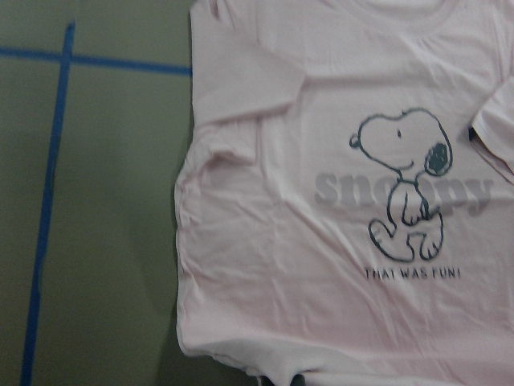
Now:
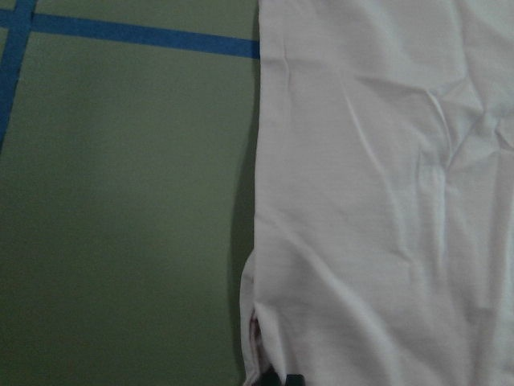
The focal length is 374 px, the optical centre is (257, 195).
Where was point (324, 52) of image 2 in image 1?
[211, 70]
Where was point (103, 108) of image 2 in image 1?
[108, 100]
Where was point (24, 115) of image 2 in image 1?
[72, 104]
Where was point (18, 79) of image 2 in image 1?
[68, 87]
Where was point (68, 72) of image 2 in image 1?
[91, 83]
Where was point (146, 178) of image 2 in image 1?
[129, 131]
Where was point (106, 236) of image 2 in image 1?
[113, 156]
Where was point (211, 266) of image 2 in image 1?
[159, 168]
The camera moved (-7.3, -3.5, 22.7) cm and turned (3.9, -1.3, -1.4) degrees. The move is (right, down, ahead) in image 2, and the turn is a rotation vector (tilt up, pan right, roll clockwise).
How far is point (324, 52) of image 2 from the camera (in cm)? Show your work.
Same point in image 1: (211, 70)
Lens distortion: small
Without the rotation = (211, 70) rotated by (-3.9, 1.3, 1.4) degrees = (223, 97)
Parallax in x = 223 - 324 = -101 px
Pixels from centre = 223 - 257 = -34 px
Depth = (focal length * move right - pixels from centre * move ahead) / parallax = (374 * (-7.3) - (-34) * 22.7) / (-101) = (-2730.2 - (-771.8)) / (-101) = -1958.4 / (-101) = 19.4 cm
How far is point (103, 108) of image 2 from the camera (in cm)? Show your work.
Same point in image 1: (108, 100)
Lens distortion: small
Without the rotation = (108, 100) rotated by (-3.9, 1.3, 1.4) degrees = (122, 124)
Parallax in x = 122 - 103 = 19 px
Pixels from centre = 122 - 257 = -135 px
Depth = (focal length * move right - pixels from centre * move ahead) / parallax = (374 * (-7.3) - (-135) * 22.7) / 19 = (-2730.2 - (-3064.5)) / 19 = 334.3 / 19 = 17.6 cm
